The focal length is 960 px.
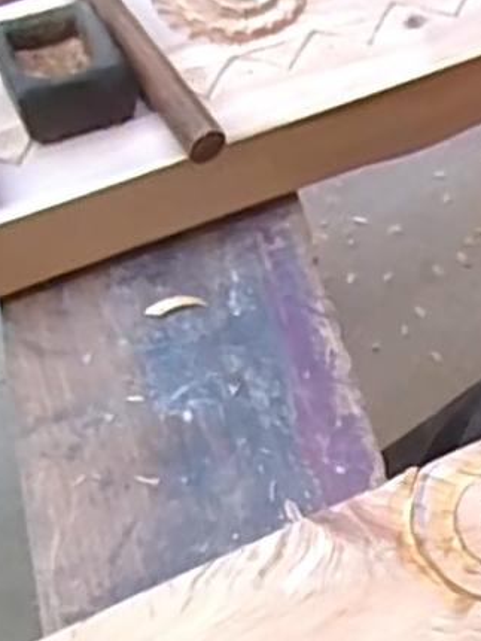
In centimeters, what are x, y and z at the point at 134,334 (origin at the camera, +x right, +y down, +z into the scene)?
(-4.7, 0.8, 44.4)

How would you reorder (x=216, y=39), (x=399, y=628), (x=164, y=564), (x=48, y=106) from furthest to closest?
(x=216, y=39)
(x=48, y=106)
(x=164, y=564)
(x=399, y=628)

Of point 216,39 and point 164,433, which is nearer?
point 164,433

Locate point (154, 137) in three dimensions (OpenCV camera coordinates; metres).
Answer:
(-0.036, -0.076, 0.435)

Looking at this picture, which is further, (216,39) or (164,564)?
(216,39)

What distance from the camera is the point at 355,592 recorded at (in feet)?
1.032

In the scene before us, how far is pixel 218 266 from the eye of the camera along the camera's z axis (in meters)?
0.464

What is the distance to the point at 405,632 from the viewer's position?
30.6 centimetres

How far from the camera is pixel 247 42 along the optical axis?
0.468 m

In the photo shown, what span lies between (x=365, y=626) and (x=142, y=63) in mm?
257

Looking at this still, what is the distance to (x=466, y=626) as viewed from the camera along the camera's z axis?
1.008 feet

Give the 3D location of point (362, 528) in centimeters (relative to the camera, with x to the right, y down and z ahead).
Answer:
(4.2, 7.2, 32.7)

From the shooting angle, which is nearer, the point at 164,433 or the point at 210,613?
the point at 210,613

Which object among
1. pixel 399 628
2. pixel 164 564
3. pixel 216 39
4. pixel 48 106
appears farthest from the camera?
pixel 216 39

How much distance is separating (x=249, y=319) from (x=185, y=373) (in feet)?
0.131

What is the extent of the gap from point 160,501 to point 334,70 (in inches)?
8.30

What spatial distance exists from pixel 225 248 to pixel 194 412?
0.297 ft

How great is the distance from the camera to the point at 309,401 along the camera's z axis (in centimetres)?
42.0

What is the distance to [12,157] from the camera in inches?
17.02

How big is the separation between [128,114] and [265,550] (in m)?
0.209

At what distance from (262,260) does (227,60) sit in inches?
3.53

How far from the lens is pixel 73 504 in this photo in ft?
1.302

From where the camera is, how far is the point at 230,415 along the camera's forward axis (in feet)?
1.374
